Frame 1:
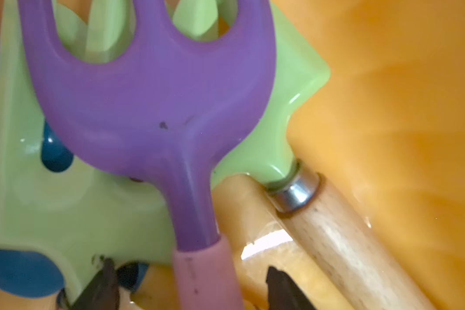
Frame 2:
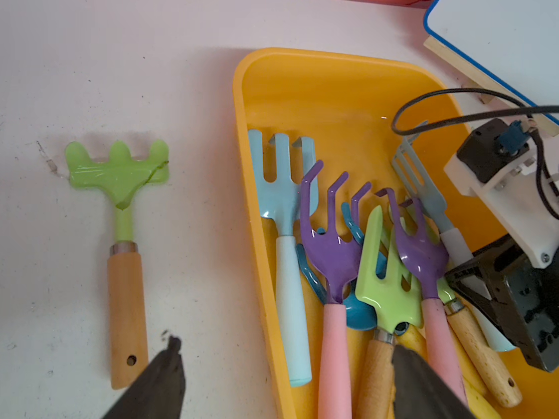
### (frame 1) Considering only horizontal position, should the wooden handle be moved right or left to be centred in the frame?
Left.

